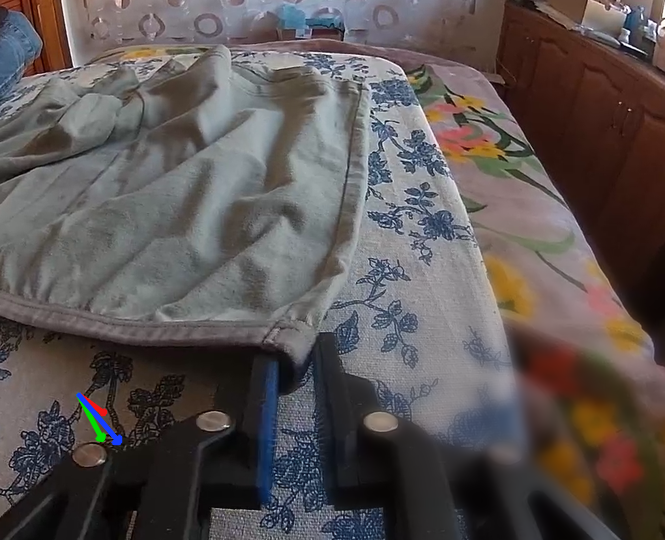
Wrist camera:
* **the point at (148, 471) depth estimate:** 2.7 inches
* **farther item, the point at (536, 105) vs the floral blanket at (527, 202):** The point at (536, 105)
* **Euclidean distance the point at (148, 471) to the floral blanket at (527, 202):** 30.5 inches
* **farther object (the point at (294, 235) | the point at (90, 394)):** The point at (294, 235)
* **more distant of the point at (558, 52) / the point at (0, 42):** The point at (558, 52)
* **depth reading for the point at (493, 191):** 28.4 inches
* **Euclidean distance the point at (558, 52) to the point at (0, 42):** 71.1 inches
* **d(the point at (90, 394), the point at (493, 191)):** 29.0 inches
